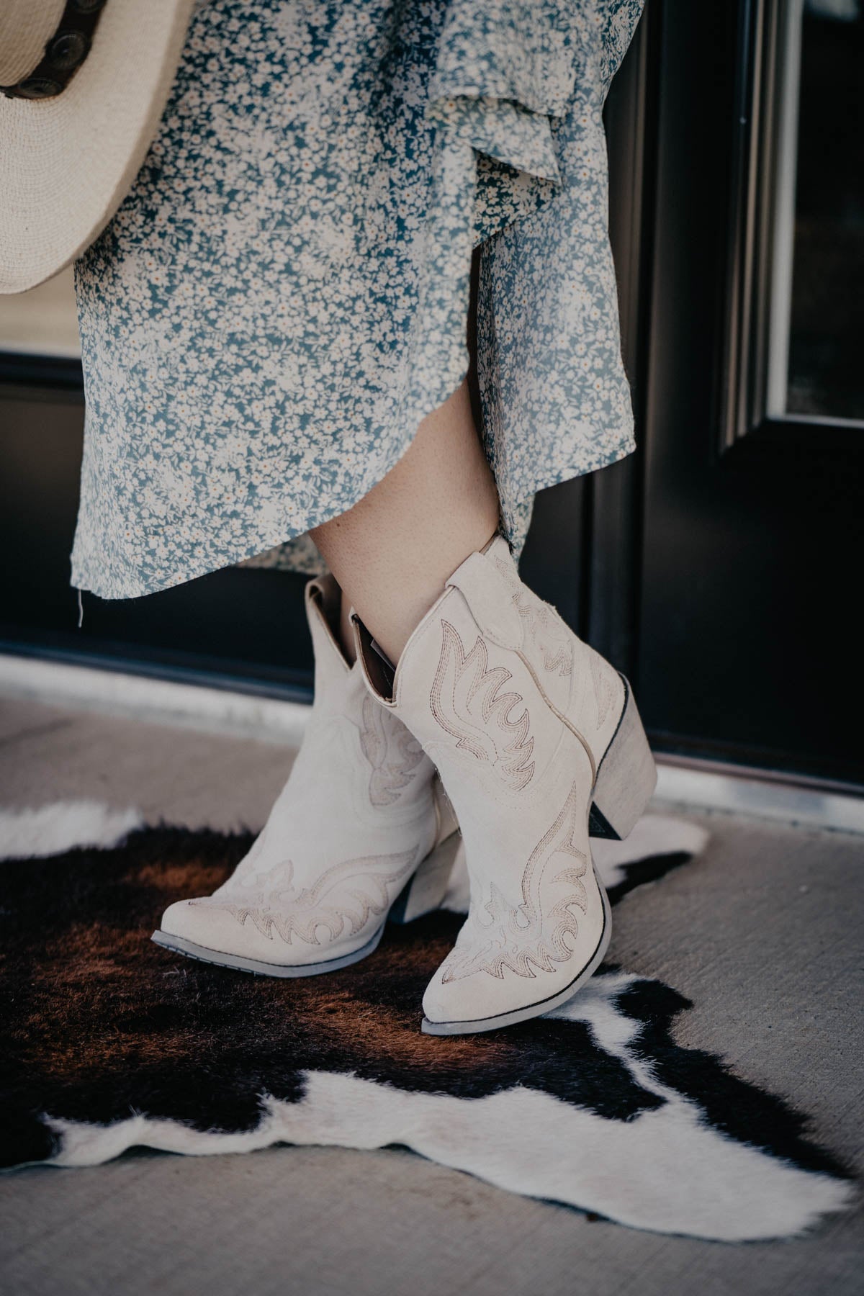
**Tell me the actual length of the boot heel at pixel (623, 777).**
Roughly 8.1 cm.

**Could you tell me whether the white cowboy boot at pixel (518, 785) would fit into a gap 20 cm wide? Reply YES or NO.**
YES.

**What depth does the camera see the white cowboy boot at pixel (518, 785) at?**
Roughly 77.2 cm.

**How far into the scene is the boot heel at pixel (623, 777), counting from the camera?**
Roughly 83.7 cm.

